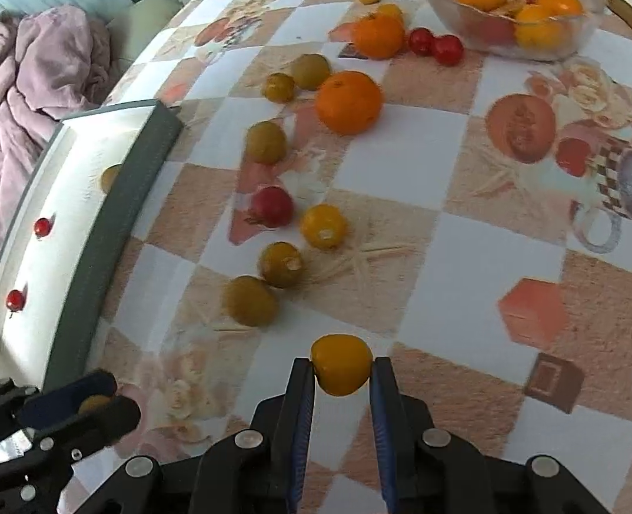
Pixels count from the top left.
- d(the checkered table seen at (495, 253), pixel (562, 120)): 9.5cm
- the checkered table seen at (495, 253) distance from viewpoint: 15.1cm
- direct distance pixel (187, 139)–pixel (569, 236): 27.3cm
